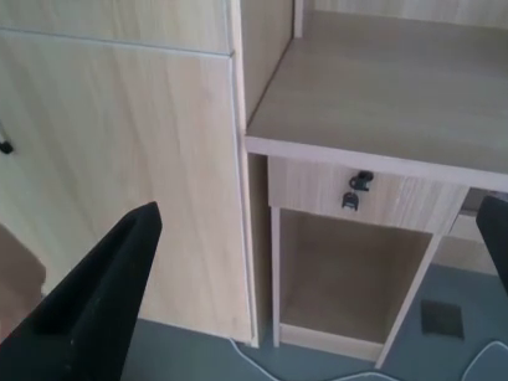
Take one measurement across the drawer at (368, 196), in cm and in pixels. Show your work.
True span ≈ 27.2 cm
Opposite edges: (270, 181), (458, 211)
Span in pixels = √((458 - 270)² + (211 - 181)²) = 190 px
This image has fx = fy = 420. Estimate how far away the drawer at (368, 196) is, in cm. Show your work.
Depth = focal length · true span / span in pixels = 420 · 27.2 / 190 = 60.1 cm
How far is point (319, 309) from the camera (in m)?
1.01
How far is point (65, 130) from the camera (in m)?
0.62
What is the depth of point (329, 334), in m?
0.98
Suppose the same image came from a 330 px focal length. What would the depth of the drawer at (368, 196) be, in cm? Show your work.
Depth = focal length · true span / span in pixels = 330 · 27.2 / 190 = 47.2 cm
